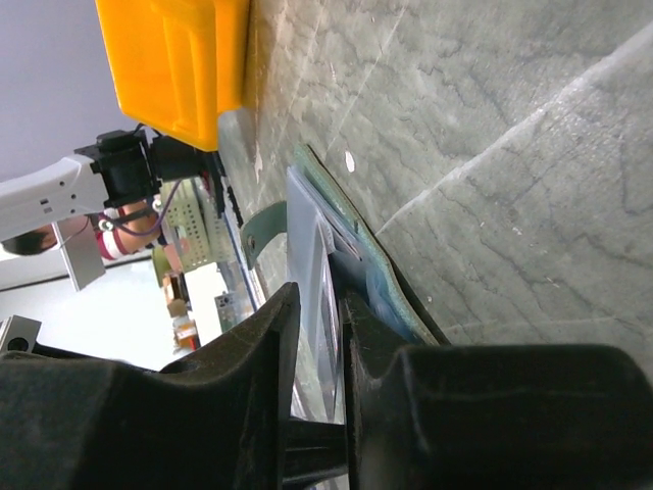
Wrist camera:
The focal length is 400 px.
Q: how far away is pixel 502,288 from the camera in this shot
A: 0.083 m
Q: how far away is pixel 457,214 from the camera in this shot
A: 0.091 m
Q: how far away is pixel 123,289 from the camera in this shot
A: 3.261 m
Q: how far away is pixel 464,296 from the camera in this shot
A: 0.095 m
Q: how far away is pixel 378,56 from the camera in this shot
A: 0.107 m
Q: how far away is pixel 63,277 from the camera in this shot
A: 3.319 m
